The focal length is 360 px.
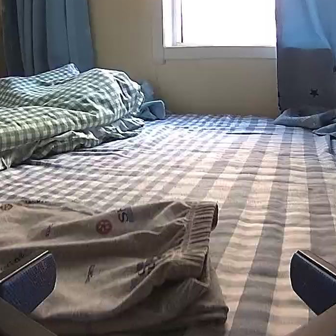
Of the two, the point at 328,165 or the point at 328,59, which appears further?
the point at 328,59

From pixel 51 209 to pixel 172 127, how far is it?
0.78 m

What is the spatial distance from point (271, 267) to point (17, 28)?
1571 mm

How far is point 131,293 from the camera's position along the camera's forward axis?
251 mm

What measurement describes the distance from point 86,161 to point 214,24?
0.96 metres

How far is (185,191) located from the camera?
56.8 cm

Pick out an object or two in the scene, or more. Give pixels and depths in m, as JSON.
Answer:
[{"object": "pants", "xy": [100, 254], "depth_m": 0.322}]

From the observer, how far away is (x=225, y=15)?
4.651 feet

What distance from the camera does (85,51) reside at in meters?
1.51

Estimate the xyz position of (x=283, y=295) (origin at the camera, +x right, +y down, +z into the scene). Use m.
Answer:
(0.100, 0.111, 0.293)

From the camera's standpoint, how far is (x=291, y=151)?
0.82 m

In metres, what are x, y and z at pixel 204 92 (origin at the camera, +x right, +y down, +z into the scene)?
(0.145, -0.306, 1.450)

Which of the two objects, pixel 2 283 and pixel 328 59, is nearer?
pixel 2 283

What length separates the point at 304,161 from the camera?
73.1cm

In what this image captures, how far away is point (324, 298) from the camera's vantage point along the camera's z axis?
0.333 feet

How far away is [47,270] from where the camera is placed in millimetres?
121

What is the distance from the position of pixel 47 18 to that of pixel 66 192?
3.689 feet

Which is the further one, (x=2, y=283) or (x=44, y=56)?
(x=44, y=56)
